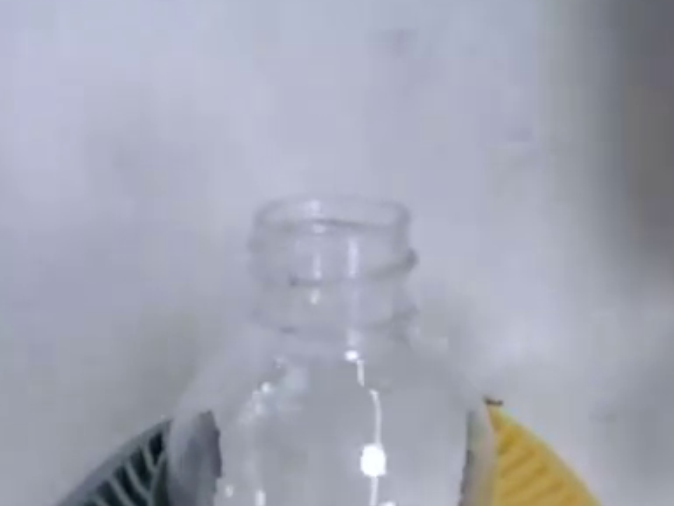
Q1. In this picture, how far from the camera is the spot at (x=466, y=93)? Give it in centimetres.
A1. 12.8

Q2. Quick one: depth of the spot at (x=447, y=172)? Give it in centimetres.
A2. 12.9

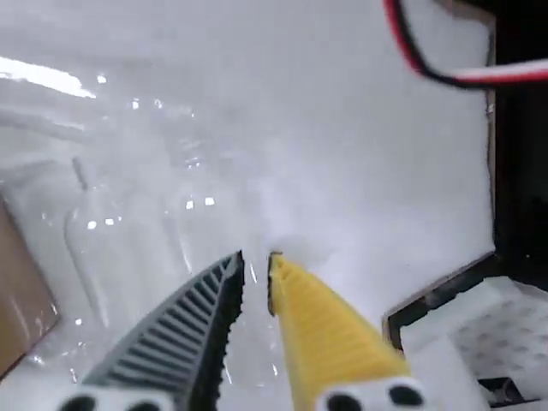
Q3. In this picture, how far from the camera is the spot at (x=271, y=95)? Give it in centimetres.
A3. 17.8

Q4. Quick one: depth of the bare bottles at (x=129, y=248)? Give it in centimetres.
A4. 20.6

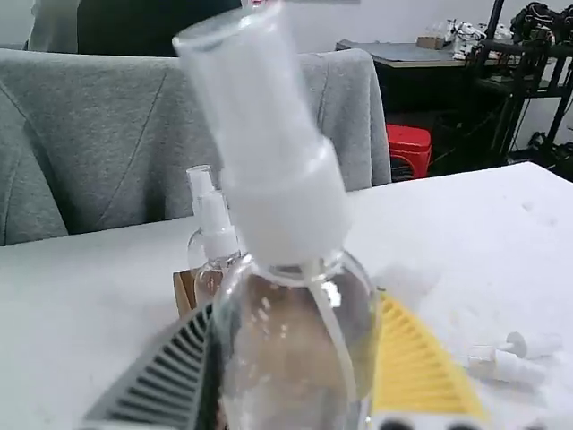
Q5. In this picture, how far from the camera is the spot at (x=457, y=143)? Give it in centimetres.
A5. 224.3

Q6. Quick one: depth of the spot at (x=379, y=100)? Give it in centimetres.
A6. 58.6

